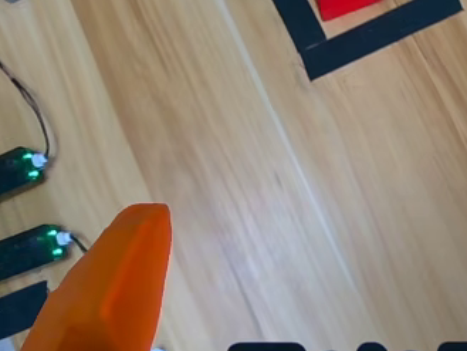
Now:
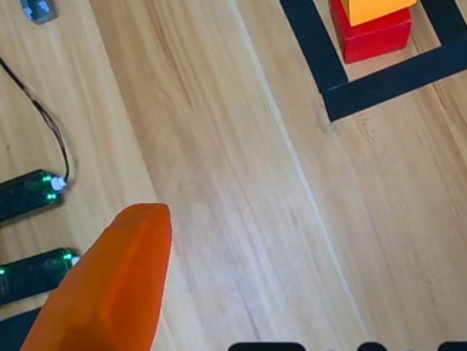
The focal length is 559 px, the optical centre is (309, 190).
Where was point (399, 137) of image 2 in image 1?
[381, 92]
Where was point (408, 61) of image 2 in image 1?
[386, 15]
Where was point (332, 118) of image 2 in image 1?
[312, 77]
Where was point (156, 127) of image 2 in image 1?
[135, 98]
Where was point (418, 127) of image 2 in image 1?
[399, 80]
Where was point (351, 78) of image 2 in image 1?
[329, 36]
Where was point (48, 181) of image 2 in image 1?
[29, 158]
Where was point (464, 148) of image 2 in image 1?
[448, 99]
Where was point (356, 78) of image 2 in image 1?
[334, 35]
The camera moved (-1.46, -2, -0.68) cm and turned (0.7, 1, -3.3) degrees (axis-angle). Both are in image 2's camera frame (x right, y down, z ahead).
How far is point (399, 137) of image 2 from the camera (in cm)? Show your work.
Match in image 1: (381, 92)
Lens distortion: small
Without the rotation = (381, 92) rotated by (-0.7, -1, 3.3) degrees = (376, 103)
Disparity in y = 103 - 137 = -34 px
Pixels from centre = 103 - 190 = -87 px
Depth = (focal length * move down - pixels from centre * move ahead) / disparity = (559 * (-2) - (-87) * (-0.68)) / (-34) = (-1118 - 59.16) / (-34) = -1177.16 / (-34) = 34.6 cm
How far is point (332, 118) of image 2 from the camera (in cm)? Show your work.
Match in image 1: (312, 77)
Lens distortion: small
Without the rotation = (312, 77) rotated by (-0.7, -1, 3.3) degrees = (309, 84)
Disparity in y = 84 - 118 = -34 px
Pixels from centre = 84 - 190 = -106 px
Depth = (focal length * move down - pixels from centre * move ahead) / disparity = (559 * (-2) - (-106) * (-0.68)) / (-34) = (-1118 - 72.08) / (-34) = -1190.08 / (-34) = 35.0 cm
